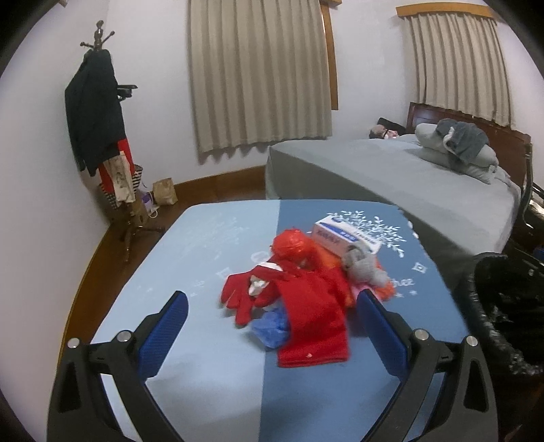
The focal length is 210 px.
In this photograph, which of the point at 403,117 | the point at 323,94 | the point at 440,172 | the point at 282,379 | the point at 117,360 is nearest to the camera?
the point at 117,360

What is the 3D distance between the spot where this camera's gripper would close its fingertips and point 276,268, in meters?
0.141

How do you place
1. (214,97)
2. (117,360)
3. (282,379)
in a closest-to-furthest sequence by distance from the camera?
1. (117,360)
2. (282,379)
3. (214,97)

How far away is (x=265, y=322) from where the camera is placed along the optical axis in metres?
0.202

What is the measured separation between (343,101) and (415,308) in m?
2.744

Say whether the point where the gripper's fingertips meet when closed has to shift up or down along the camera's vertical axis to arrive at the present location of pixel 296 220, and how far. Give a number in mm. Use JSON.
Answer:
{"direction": "up", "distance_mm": 59}

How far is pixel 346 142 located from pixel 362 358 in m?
1.796

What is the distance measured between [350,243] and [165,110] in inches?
81.83

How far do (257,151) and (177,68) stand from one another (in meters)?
1.276

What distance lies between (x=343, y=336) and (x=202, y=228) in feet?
1.230

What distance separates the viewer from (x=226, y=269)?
34.7 cm

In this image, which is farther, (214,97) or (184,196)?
(184,196)

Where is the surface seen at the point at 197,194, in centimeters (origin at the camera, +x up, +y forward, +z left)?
(39.7, 208.4, 79.1)

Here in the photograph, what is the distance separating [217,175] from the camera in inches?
82.07

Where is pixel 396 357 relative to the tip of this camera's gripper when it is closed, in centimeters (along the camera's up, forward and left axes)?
(-1.6, -6.9, -5.0)

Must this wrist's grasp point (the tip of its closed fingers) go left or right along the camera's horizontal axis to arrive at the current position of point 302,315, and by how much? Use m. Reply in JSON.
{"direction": "right", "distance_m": 0.031}

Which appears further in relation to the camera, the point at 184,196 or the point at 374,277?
the point at 184,196

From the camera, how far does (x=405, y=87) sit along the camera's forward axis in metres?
1.943

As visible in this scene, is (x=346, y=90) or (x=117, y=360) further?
(x=346, y=90)

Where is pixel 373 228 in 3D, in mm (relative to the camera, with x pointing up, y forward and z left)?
(8, 422, -224)

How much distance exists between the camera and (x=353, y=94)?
2170mm

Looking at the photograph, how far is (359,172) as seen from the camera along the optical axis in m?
0.927

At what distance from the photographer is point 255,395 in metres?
0.170

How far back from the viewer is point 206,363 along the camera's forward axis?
0.666ft

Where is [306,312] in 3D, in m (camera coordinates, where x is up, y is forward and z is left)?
(-0.081, 0.196, -0.034)

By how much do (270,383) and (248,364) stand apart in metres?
0.034

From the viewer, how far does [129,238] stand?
1236 millimetres
